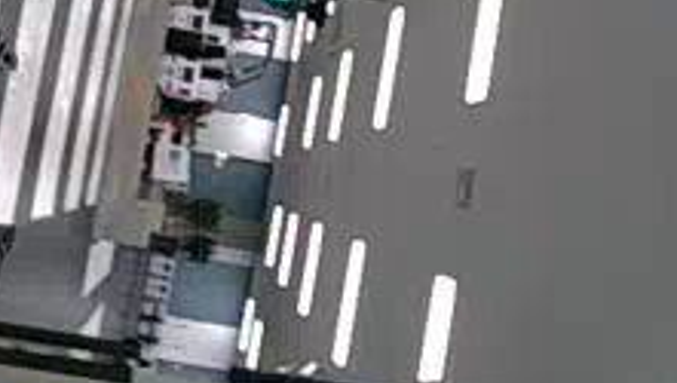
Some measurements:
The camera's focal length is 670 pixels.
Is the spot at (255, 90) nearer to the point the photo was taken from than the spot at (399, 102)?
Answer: No.
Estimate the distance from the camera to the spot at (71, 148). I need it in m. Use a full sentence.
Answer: In camera coordinates, the spot at (71, 148) has a depth of 4.40 metres.
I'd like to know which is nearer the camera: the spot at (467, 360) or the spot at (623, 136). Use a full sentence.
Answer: Looking at the spot at (467, 360) and the spot at (623, 136), the camera sits closer to the spot at (623, 136).
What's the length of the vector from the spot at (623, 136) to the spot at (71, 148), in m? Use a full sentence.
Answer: In the real scene, the spot at (623, 136) and the spot at (71, 148) are separated by 3.34 metres, point to point.
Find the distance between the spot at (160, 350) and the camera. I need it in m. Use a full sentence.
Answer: The depth of the spot at (160, 350) is 10.31 metres.
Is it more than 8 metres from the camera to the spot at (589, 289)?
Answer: No.
